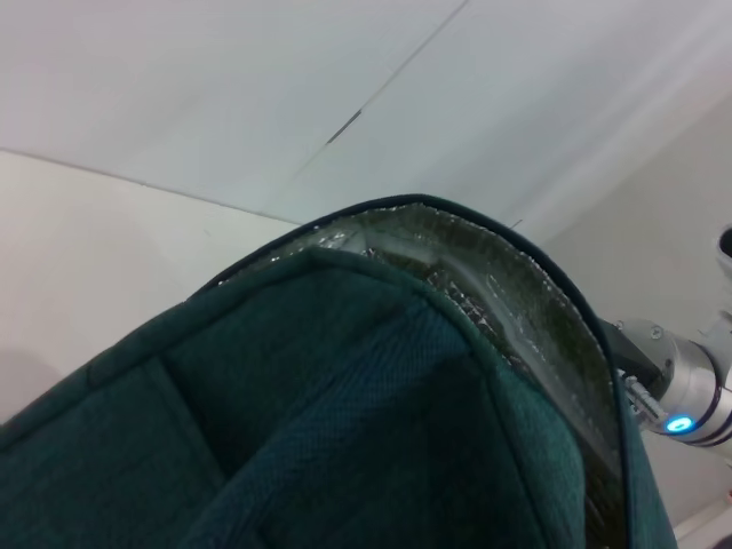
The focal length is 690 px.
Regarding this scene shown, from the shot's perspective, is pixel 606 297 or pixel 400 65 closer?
pixel 400 65

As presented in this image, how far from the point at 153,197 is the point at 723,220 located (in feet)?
4.70

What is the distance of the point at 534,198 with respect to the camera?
4.146 feet

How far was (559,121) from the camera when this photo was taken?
99.9 centimetres

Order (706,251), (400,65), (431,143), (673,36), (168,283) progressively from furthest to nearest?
1. (706,251)
2. (673,36)
3. (431,143)
4. (400,65)
5. (168,283)

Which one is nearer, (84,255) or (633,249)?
(84,255)

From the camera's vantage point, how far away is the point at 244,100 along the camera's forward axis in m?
0.54

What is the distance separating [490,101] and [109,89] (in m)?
0.48

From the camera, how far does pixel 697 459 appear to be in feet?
5.30

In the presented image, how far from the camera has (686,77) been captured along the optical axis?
3.921 feet

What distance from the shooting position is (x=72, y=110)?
44.4cm

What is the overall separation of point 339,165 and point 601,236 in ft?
3.64

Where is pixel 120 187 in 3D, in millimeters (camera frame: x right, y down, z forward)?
(-178, -68, 523)

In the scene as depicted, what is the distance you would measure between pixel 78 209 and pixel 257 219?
0.25m

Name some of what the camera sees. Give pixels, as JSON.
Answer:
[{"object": "bag fabric", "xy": [344, 412]}]

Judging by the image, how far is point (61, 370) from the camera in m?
0.35

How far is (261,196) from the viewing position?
0.67 m

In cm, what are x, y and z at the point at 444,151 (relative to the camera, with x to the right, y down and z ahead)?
(10.3, -15.3, 84.1)
